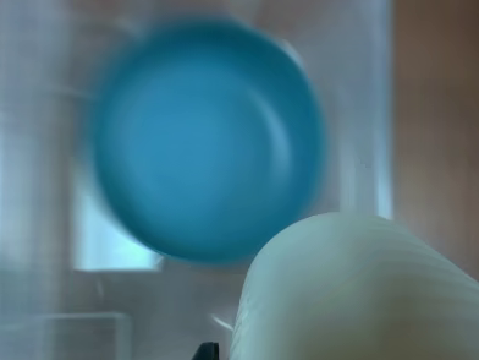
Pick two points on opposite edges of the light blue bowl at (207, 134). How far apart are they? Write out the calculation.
Real size ~ 21.3 cm
Edge pixels: (110, 207), (302, 72)
Apparent size = sqrt((302 - 110)**2 + (207 - 72)**2) = 235 px
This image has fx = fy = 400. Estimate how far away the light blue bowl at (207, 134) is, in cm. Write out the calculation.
Distance from the camera = focal length * real size / apparent size = 400 * 21.3 / 235 = 36.3 cm
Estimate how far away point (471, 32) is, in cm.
48.2
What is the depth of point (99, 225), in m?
0.368
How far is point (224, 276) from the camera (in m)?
0.393
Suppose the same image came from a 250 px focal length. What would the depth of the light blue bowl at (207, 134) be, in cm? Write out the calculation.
Distance from the camera = focal length * real size / apparent size = 250 * 21.3 / 235 = 22.7 cm
